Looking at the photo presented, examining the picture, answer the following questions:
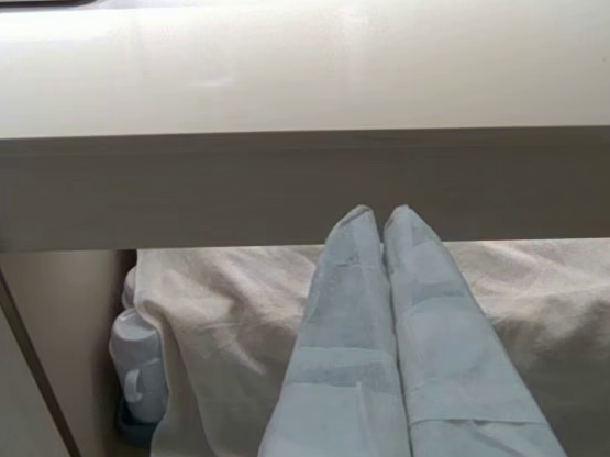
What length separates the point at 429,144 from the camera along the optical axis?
474 mm

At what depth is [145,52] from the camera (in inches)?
22.32

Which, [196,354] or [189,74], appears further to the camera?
[196,354]

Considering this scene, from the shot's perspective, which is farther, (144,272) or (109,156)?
(144,272)

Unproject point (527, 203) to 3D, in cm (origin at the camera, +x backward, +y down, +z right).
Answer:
(-50.5, -1.7, 15.7)

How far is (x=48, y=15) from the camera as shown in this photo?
63.1 centimetres

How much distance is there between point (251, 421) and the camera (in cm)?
80.4

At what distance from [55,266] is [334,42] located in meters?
0.324

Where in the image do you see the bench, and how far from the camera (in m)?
(320, 76), 0.528 m

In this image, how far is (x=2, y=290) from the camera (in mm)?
564

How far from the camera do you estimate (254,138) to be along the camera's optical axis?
1.551ft

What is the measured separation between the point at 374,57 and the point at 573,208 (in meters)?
0.184

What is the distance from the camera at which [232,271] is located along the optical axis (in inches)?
31.42

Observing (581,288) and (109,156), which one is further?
(581,288)

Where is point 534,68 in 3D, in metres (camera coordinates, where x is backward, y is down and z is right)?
(-0.529, -0.117, 0.168)

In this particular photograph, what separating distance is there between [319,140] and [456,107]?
9.8 centimetres

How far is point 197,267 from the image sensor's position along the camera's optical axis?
31.66 inches

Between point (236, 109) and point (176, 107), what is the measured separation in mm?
42
